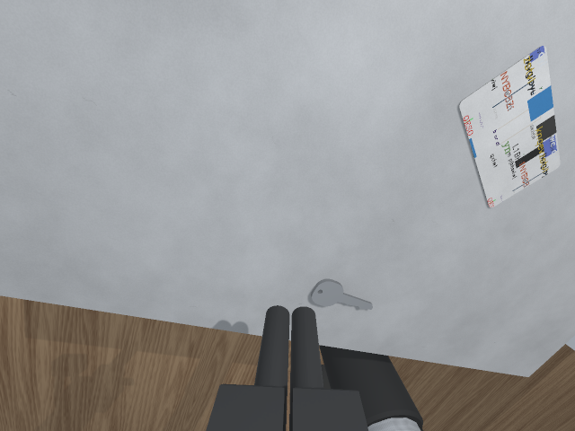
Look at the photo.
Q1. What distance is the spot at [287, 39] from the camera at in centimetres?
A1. 11.3 centimetres

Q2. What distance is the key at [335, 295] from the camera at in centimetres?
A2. 18.1 centimetres

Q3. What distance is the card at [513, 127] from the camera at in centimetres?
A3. 14.6 centimetres

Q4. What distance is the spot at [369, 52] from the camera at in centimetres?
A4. 12.0 centimetres

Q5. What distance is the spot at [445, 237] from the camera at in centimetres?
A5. 17.5 centimetres

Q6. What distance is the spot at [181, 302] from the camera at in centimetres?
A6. 16.9 centimetres

